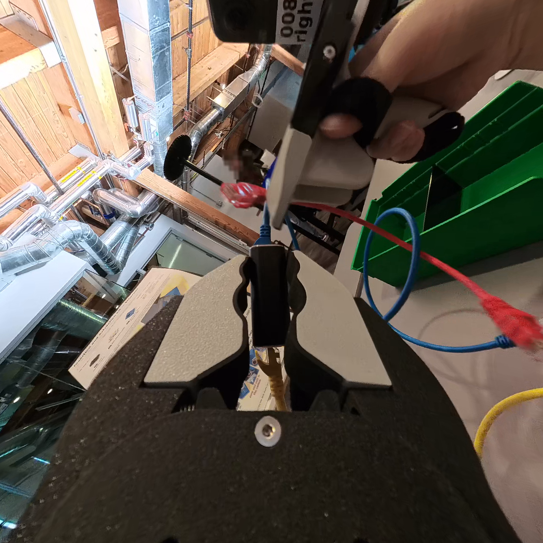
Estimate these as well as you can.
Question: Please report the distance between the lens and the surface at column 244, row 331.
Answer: 0.077 m

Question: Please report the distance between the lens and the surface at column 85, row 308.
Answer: 4.214 m

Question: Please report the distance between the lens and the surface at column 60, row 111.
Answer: 2.467 m

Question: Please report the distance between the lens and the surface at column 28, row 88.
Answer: 2.101 m

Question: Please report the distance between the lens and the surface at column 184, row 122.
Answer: 4.114 m

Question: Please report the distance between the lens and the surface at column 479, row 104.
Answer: 0.590 m

